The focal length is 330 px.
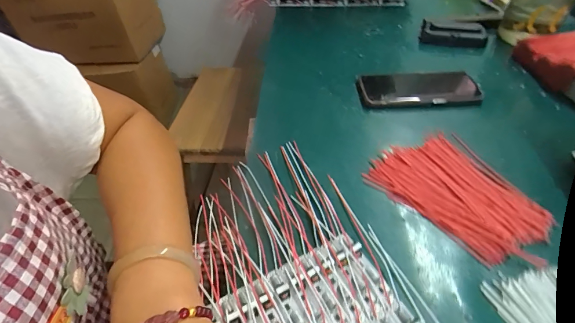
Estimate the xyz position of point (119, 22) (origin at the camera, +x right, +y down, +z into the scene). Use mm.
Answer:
(-661, -547, 1295)

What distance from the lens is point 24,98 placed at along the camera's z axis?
22.8 cm

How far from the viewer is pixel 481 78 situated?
1.667 feet

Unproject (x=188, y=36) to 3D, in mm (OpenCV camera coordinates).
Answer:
(-478, -604, 1593)

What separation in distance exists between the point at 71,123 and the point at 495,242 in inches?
14.73

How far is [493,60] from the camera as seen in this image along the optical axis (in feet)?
1.776

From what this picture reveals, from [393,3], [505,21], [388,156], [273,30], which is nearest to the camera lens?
[388,156]

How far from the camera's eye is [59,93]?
25.1 cm

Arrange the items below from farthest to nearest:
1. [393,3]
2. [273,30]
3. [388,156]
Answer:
1. [273,30]
2. [393,3]
3. [388,156]

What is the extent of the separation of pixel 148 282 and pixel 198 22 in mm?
1530

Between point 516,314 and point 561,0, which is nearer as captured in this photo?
point 516,314

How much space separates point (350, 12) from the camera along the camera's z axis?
0.717 metres

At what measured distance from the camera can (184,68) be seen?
1724 mm

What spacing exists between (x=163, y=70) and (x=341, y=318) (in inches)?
59.67

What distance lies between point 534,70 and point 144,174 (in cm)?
54.3

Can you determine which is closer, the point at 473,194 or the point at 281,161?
the point at 473,194

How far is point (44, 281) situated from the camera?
0.600 feet

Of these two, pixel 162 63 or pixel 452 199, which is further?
pixel 162 63

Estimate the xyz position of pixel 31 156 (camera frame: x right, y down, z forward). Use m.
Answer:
(-0.187, -0.004, 0.241)

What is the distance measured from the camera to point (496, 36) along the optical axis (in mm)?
593

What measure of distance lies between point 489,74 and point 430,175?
265 millimetres

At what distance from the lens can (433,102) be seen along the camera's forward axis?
452 mm

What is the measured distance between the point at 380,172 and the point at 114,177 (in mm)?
267
